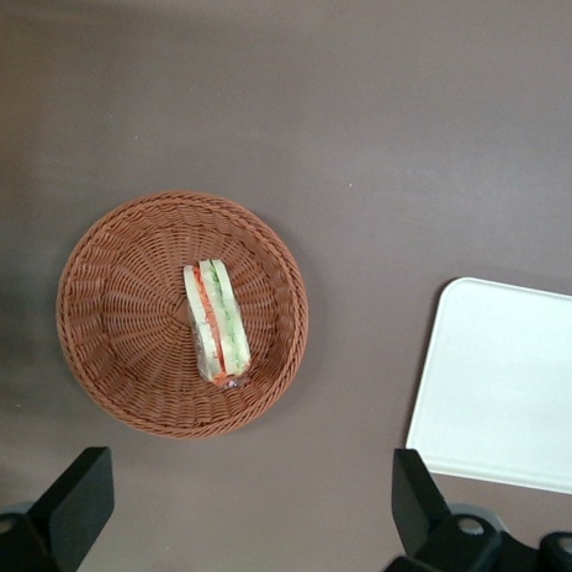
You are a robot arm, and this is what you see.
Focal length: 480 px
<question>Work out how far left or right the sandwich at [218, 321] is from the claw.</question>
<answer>left 0.064 m</answer>
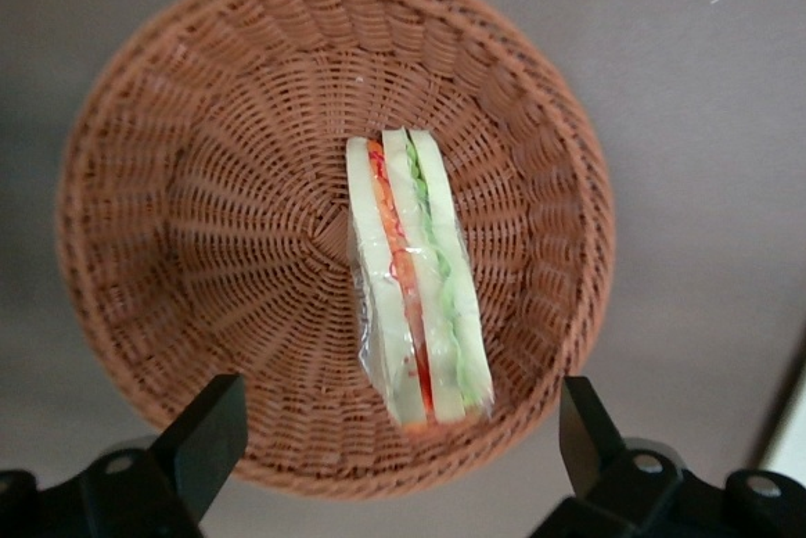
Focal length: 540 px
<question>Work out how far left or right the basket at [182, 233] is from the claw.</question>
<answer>left 0.146 m</answer>
